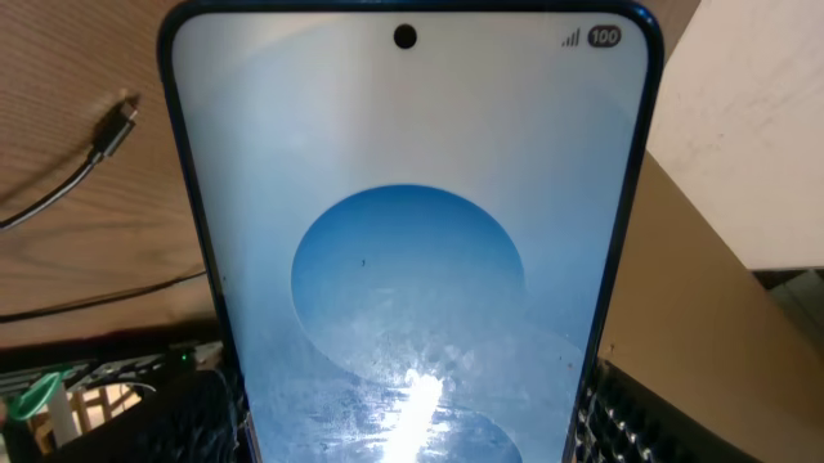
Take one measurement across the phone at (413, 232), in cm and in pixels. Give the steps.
Actual size ≈ 7.4 cm
Edge pixels: (198, 232), (625, 232)
Apparent size = 625 - 198 = 427 px
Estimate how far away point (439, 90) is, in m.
0.062
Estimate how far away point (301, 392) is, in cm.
8.6
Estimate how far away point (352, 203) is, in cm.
7.0
